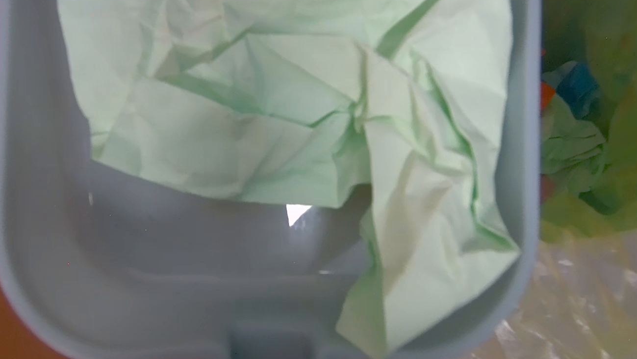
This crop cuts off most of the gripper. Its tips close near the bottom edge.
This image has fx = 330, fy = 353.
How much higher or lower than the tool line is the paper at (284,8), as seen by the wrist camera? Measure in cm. up by 8.1
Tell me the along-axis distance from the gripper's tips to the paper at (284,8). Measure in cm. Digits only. 1.8
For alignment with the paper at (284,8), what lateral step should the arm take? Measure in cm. right by 0.4
